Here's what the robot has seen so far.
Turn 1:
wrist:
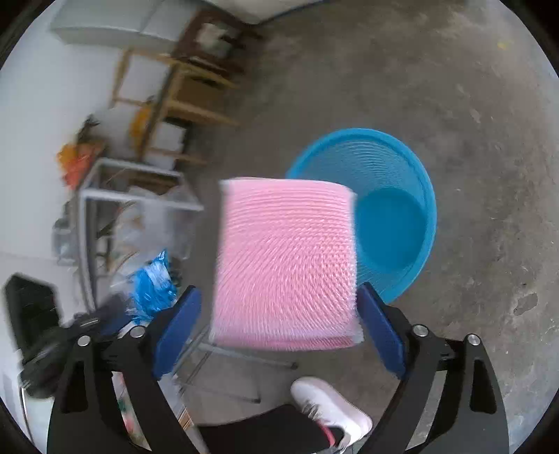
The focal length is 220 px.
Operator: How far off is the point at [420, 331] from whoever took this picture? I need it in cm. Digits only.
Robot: 6.7
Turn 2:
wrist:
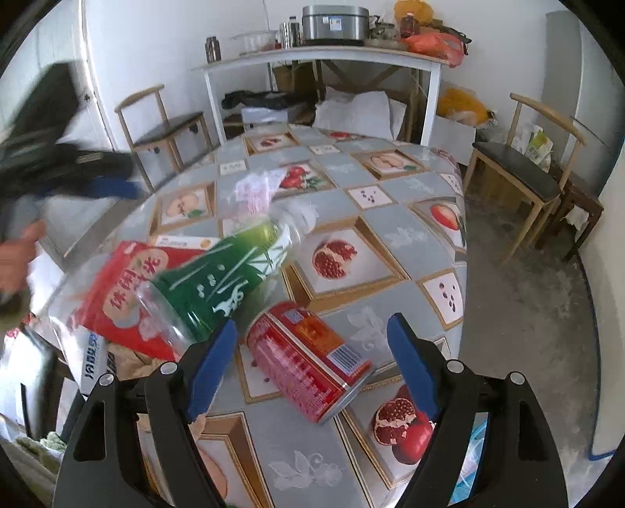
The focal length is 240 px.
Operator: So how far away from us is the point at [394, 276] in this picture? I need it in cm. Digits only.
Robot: 26.7
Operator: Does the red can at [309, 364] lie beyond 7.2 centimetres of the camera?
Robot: Yep.
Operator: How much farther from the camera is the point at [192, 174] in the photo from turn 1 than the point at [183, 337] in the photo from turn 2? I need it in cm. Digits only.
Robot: 119.2
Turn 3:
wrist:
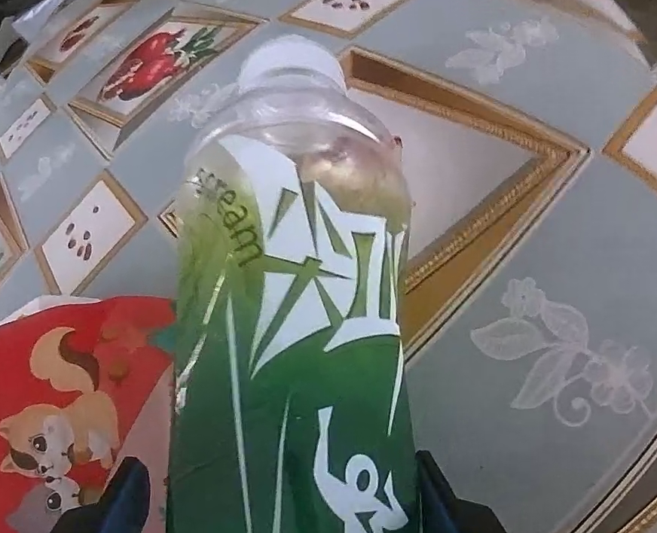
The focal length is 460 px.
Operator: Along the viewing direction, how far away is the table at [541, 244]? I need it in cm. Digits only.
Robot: 14.6
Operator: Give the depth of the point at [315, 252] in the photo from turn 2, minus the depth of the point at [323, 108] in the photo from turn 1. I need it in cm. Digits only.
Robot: -26.5
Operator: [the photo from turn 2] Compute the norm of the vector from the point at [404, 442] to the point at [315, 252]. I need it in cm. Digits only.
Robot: 23.7
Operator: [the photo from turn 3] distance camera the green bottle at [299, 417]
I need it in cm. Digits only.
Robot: 8.4
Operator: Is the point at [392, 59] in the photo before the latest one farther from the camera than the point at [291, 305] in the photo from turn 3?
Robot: Yep.
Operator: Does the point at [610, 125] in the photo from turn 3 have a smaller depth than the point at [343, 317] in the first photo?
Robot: Nope.
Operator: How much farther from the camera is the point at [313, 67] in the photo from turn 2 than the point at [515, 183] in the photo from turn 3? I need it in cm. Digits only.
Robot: 140.3
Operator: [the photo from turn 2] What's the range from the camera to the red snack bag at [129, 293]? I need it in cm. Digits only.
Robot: 20.9
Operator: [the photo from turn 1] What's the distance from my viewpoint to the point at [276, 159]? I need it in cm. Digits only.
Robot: 70.9
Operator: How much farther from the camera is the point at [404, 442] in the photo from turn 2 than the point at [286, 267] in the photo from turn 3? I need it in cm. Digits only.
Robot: 5.0
